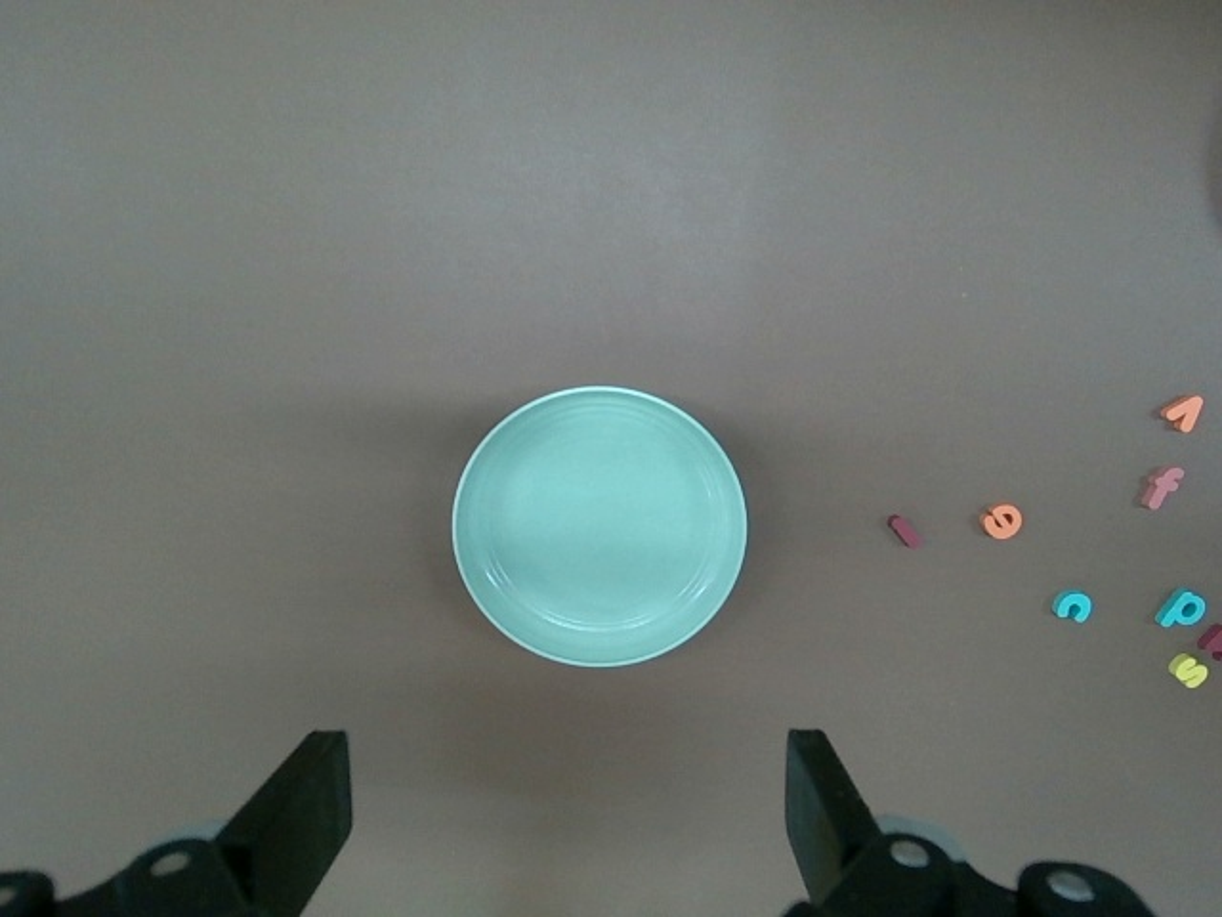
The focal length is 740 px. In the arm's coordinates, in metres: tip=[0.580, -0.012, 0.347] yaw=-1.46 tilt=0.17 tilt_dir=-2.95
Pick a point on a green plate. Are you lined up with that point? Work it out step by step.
Green plate: pixel (600, 511)
Going straight down, the gripper lands at: (594, 426)
Gap right in the picture ≈ 0.003 m
Gap up in the picture ≈ -0.060 m
Picture right, in the arm's axes = (cos(yaw), sin(yaw)) = (cos(-1.46), sin(-1.46)) = (0.111, -0.994)
Picture up, in the arm's axes = (-sin(yaw), cos(yaw)) = (0.994, 0.111)
Move = gap right · picture right + gap up · picture up = 0.003 · (0.111, -0.994) + (-0.060) · (0.994, 0.111) = (-0.059, -0.010) m
Target = tip + move = (0.580, -0.012) + (-0.059, -0.010) = (0.521, -0.022) m
Distance to move = √((-0.059)² + (-0.010)²) = 0.060 m
Lined up (within 0.02 m)? 0.060 ≥ 0.02, so no
